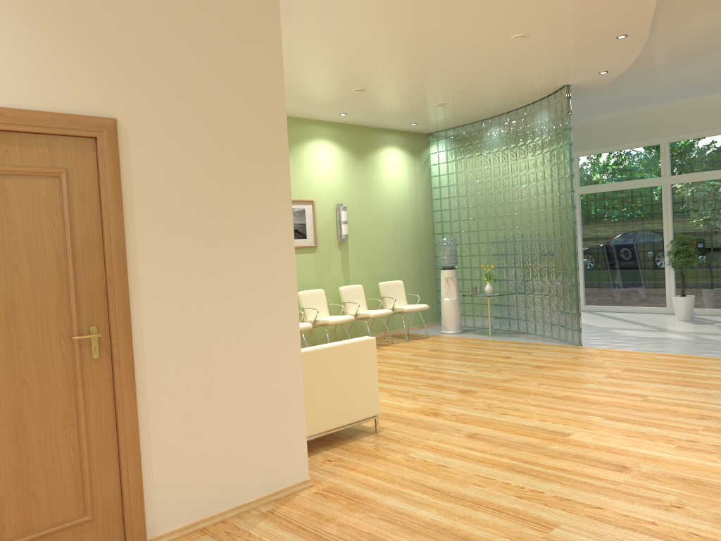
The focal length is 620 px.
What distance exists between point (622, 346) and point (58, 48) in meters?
7.12

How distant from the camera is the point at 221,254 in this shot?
11.2 ft

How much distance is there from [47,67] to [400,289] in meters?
7.55

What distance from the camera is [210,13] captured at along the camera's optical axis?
11.1ft

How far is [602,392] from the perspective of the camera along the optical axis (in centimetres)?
564

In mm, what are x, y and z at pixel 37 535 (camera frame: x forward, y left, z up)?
(2759, 1427, -1172)

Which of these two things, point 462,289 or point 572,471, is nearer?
point 572,471

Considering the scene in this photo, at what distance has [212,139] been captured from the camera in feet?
11.1

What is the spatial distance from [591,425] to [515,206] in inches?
207

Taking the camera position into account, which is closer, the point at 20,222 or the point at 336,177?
the point at 20,222

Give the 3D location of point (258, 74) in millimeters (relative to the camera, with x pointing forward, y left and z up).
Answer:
(3590, 589, 1128)

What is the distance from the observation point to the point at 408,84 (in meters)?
7.46

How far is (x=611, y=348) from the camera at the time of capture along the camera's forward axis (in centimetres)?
780

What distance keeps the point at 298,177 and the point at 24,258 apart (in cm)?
635

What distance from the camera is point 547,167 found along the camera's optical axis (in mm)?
8649

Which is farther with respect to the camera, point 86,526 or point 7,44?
point 86,526

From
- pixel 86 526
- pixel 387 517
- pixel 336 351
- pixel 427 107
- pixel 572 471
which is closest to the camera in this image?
pixel 86 526

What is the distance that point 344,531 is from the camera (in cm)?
317

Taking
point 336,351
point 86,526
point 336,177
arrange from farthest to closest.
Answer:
point 336,177, point 336,351, point 86,526

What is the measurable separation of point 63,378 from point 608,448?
11.0ft

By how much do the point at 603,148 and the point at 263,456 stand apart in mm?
9772

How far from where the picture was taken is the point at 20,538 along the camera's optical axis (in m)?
2.72

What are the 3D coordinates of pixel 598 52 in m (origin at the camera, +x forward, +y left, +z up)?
(6.62, -2.53, 2.31)
